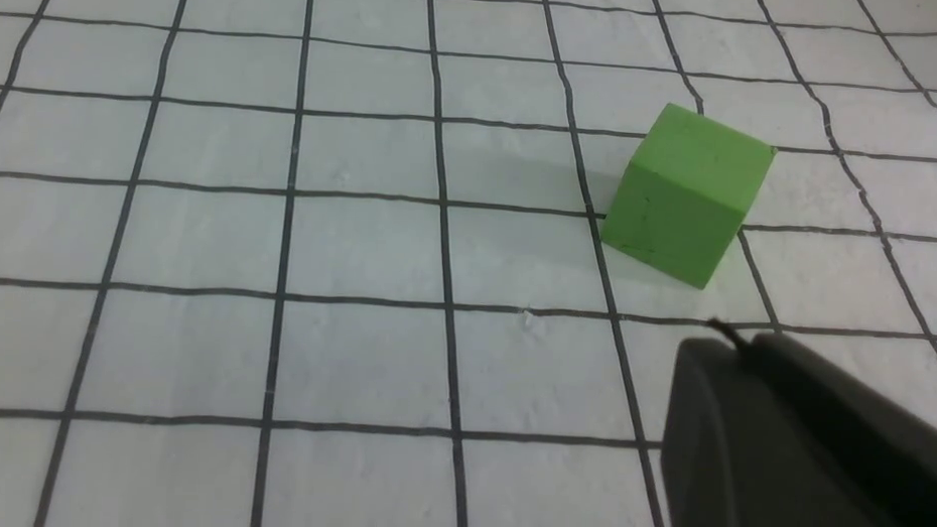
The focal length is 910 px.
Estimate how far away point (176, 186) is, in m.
0.289
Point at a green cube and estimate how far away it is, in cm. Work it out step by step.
Pixel: (687, 195)
Edges: (650, 265), (719, 123)
Size in the image = √((719 - 650)² + (265 - 123)²) = 158 px
Real size ≈ 4.8 cm
Distance = focal length × real size / size in the image = 910 × 4.8 / 158 = 27.6 cm
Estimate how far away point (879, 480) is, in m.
0.087
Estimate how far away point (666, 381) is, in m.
0.257
